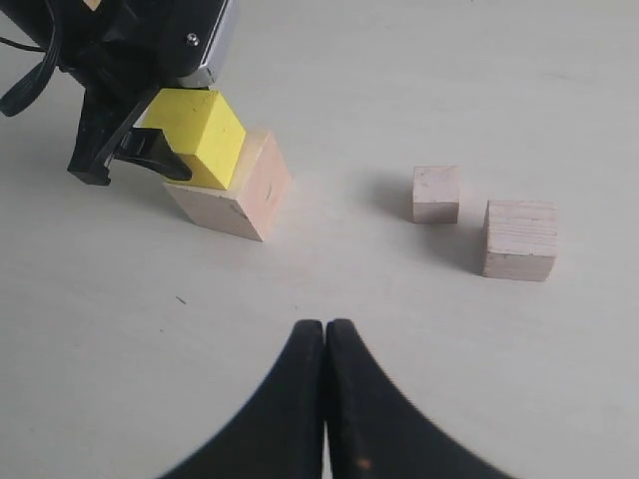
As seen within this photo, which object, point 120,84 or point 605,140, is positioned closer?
point 120,84

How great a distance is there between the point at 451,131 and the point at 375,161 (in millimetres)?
84

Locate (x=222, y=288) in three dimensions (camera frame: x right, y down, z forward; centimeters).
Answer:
(-9.2, 6.6, 47.5)

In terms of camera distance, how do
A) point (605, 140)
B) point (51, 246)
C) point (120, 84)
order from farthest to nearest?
point (51, 246), point (605, 140), point (120, 84)

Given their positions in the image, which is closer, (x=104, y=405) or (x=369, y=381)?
(x=369, y=381)

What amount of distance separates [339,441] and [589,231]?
42.0 centimetres

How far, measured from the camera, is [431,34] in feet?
1.923

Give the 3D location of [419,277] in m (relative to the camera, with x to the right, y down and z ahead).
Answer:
(0.091, 0.051, 0.439)

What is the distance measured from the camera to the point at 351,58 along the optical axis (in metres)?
0.593

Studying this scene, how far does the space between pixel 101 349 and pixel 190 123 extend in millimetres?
238

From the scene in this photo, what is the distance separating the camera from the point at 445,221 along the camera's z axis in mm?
457

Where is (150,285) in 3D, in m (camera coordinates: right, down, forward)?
(-0.167, 0.065, 0.494)

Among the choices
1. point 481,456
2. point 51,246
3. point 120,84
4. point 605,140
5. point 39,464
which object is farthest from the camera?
point 51,246

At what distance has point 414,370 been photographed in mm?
401

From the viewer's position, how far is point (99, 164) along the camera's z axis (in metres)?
0.336

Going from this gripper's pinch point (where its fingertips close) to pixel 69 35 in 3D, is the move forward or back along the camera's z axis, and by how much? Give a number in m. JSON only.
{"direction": "forward", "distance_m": 0.189}

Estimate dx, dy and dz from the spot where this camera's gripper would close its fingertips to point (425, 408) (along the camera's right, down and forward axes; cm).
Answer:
(8.2, 11.3, 26.6)

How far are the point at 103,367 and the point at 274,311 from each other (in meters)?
0.167

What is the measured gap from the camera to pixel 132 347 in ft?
1.523

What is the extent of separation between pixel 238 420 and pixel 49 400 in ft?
1.525

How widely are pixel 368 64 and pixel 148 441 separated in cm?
45.4

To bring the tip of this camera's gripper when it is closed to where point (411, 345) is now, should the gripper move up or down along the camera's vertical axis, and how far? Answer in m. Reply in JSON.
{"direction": "down", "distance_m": 0.071}

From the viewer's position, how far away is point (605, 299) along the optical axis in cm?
39.9

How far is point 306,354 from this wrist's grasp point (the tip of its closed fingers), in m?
0.024

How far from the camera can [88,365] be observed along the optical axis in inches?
18.27

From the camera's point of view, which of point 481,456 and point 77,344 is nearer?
point 481,456

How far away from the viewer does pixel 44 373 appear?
47.0 cm
